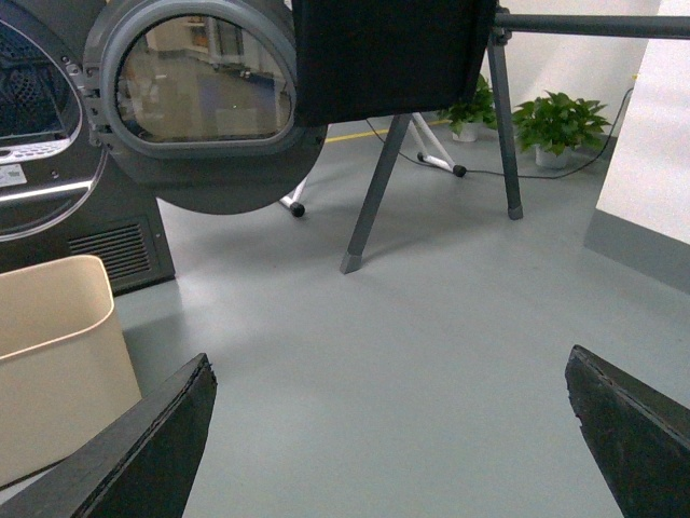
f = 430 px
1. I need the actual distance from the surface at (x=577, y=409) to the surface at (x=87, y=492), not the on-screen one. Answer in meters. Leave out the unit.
0.096
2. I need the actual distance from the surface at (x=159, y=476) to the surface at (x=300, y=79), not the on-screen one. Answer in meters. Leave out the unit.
0.865
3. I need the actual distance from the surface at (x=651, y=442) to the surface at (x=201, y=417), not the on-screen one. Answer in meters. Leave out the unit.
0.087
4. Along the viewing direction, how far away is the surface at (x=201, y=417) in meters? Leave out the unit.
0.092
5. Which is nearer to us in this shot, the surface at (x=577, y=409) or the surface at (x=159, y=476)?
surface at (x=159, y=476)
